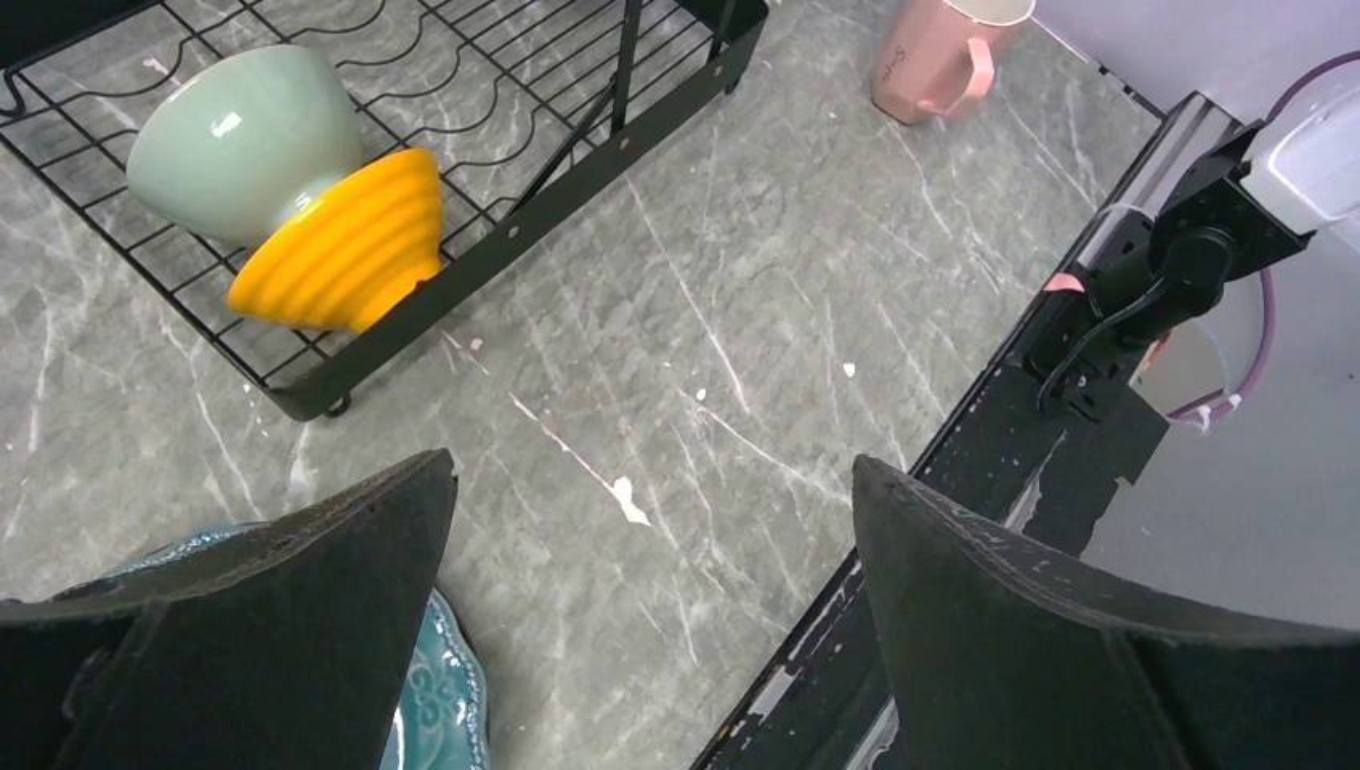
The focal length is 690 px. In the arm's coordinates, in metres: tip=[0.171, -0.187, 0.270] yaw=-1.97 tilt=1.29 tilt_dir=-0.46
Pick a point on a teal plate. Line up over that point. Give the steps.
Teal plate: at (437, 741)
Going straight down, the gripper lands at: (570, 598)
Gap right in the image: about -0.059 m
Gap up in the image: about -0.069 m
Image right, in the arm's axes = (cos(yaw), sin(yaw)) = (cos(-1.97), sin(-1.97)) = (-0.389, -0.921)
Image up, in the arm's axes = (-sin(yaw), cos(yaw)) = (0.921, -0.389)
Move = gap right * image right + gap up * image up = -0.059 * (-0.389, -0.921) + (-0.069) * (0.921, -0.389) = (-0.041, 0.081) m
Target = tip + move = (0.171, -0.187) + (-0.041, 0.081) = (0.130, -0.106) m
Distance to move = sqrt((-0.041)^2 + 0.081^2) = 0.091 m
Lined up before moving (within 0.02 m)? 0.091 >= 0.02, so no
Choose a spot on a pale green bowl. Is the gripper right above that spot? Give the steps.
Pale green bowl: at (247, 143)
Going straight down, the gripper lands at: (570, 598)
Gap right in the image: about -0.172 m
Gap up in the image: about 0.190 m
Image right, in the arm's axes = (cos(yaw), sin(yaw)) = (cos(-1.97), sin(-1.97)) = (-0.389, -0.921)
Image up, in the arm's axes = (-sin(yaw), cos(yaw)) = (0.921, -0.389)
Move = gap right * image right + gap up * image up = -0.172 * (-0.389, -0.921) + 0.190 * (0.921, -0.389) = (0.242, 0.085) m
Target = tip + move = (0.171, -0.187) + (0.242, 0.085) = (0.413, -0.102) m
Distance to move = sqrt(0.242^2 + 0.085^2) = 0.256 m
Lined up (within 0.02 m)? 0.256 >= 0.02, so no
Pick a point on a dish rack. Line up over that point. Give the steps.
Dish rack: at (541, 89)
Going straight down, the gripper lands at: (570, 598)
Gap right in the image: about -0.046 m
Gap up in the image: about 0.348 m
Image right, in the arm's axes = (cos(yaw), sin(yaw)) = (cos(-1.97), sin(-1.97)) = (-0.389, -0.921)
Image up, in the arm's axes = (-sin(yaw), cos(yaw)) = (0.921, -0.389)
Move = gap right * image right + gap up * image up = -0.046 * (-0.389, -0.921) + 0.348 * (0.921, -0.389) = (0.338, -0.093) m
Target = tip + move = (0.171, -0.187) + (0.338, -0.093) = (0.509, -0.280) m
Distance to move = sqrt(0.338^2 + (-0.093)^2) = 0.351 m
Lined up before moving (within 0.02 m)? 0.351 >= 0.02, so no
